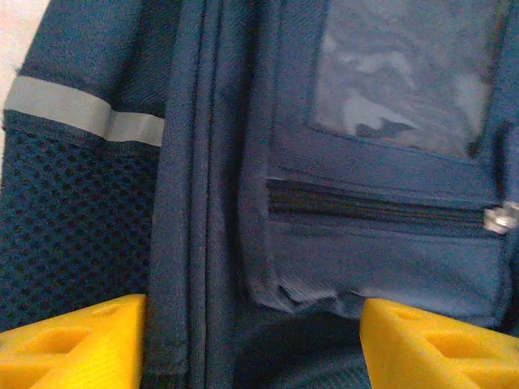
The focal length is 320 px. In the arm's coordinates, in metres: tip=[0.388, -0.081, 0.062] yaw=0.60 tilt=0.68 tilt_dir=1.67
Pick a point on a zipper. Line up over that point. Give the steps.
Zipper: pixel (381, 209)
Spot straight below the gripper: (253, 311)
Error right in the picture ≈ 0.044 m
Error up in the picture ≈ 0.032 m
Picture right, in the arm's axes = (cos(yaw), sin(yaw)) = (cos(0.60), sin(0.60)) = (0.825, 0.565)
Picture up, in the arm's axes = (-sin(yaw), cos(yaw)) = (-0.565, 0.825)
Move = error right · picture right + error up · picture up = 0.044 · (0.825, 0.565) + 0.032 · (-0.565, 0.825) = (0.018, 0.051) m
Goal = tip + move = (0.388, -0.081) + (0.018, 0.051) = (0.406, -0.030) m
Length of the move = √(0.018² + 0.051²) = 0.054 m
Lined up already (within 0.02 m)? 0.054 ≥ 0.02, so no
